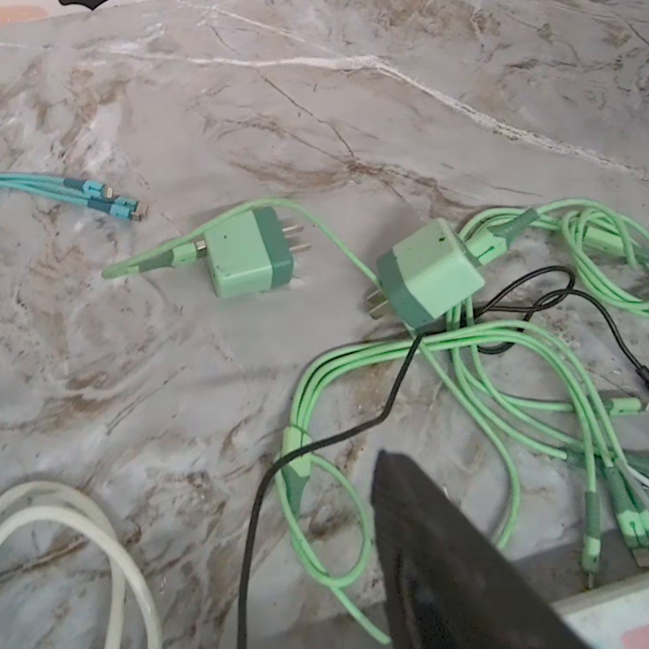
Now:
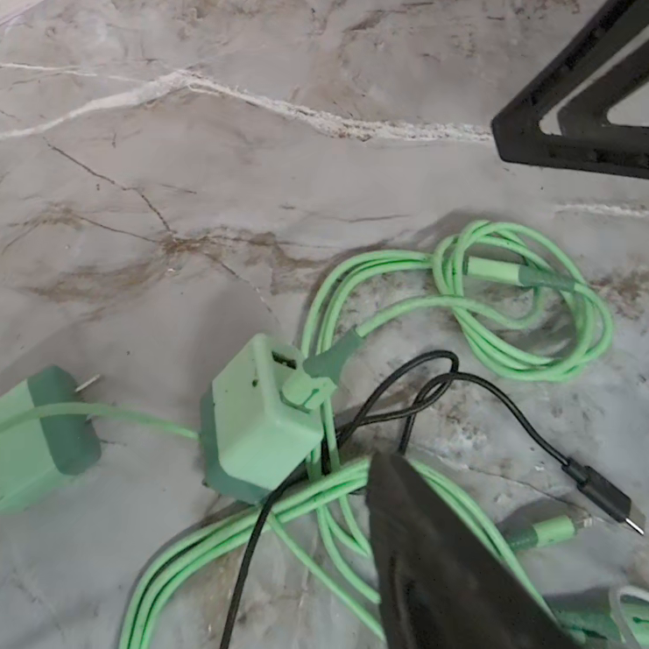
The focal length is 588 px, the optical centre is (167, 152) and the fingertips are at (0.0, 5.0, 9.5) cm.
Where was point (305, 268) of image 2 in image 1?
[457, 208]
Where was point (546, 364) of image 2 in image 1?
[636, 301]
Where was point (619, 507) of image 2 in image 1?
out of view
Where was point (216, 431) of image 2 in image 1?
[400, 270]
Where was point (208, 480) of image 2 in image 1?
[370, 314]
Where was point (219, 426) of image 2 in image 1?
[402, 267]
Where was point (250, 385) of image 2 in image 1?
[437, 241]
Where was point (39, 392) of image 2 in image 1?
[261, 218]
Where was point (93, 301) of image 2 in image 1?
[288, 186]
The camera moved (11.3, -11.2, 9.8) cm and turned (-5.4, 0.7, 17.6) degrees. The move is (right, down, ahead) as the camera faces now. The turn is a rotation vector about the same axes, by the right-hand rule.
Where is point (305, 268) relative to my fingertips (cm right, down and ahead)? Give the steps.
In image 1: (457, 208)
Lens distortion: small
Without the rotation = (457, 208) rotated by (5.4, -0.7, -17.6) degrees = (444, 64)
Shift in y = 64 - 268 = -204 px
Pixels from centre = 64 - 152 = -88 px
Depth = (focal length · move down - pixels from centre · move ahead) / shift = (588 · (-11.2) - (-88) · 9.8) / (-204) = (-6585.6 - (-862.4)) / (-204) = -5723.2 / (-204) = 28.1 cm
Right of the camera ≈ 6.6 cm
Down from the camera ≈ 5.2 cm
Offset = (right, down, depth) - fingertips = (6.6, 5.2, 28.1) - (0.0, 5.0, 9.5) = (6.6, 0.2, 18.6) cm
If I closed now, would that point be between the fingertips? no
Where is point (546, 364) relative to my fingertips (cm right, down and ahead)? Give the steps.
In image 1: (636, 301)
Lens distortion: small
Without the rotation = (636, 301) rotated by (5.4, -0.7, -17.6) degrees = (635, 99)
Shift in y = 99 - 364 = -265 px
Pixels from centre = 99 - 152 = -53 px
Depth = (focal length · move down - pixels from centre · move ahead) / shift = (588 · (-11.2) - (-53) · 9.8) / (-265) = (-6585.6 - (-519.4)) / (-265) = -6066.2 / (-265) = 22.9 cm
Right of the camera ≈ 14.8 cm
Down from the camera ≈ 7.7 cm
Offset = (right, down, depth) - fingertips = (14.8, 7.7, 22.9) - (0.0, 5.0, 9.5) = (14.8, 2.7, 13.4) cm
If I closed now, would that point be between the fingertips? no
